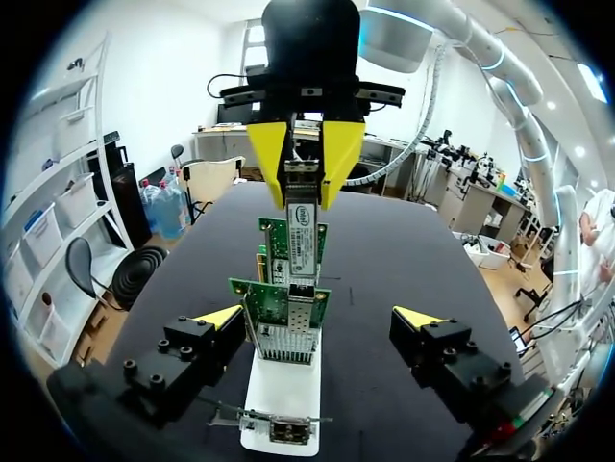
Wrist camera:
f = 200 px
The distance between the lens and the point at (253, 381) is 17.5 centimeters.
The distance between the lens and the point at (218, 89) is 224.8 centimeters.
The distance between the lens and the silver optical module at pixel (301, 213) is 10.9 centimeters.
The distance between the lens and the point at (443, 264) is 39.0 centimeters.
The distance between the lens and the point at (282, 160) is 11.7 centimeters.
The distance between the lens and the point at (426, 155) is 213.2 centimeters.
